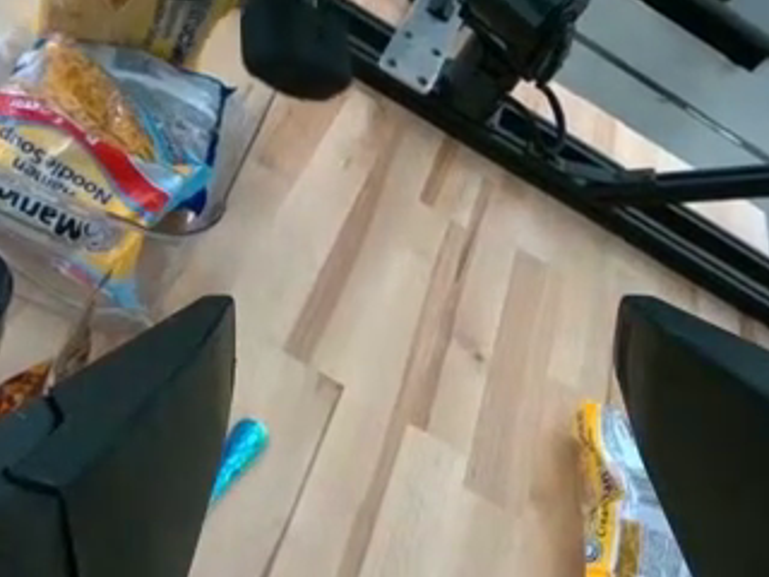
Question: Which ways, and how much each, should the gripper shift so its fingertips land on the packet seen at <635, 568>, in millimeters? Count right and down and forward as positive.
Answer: +138, +283, +231

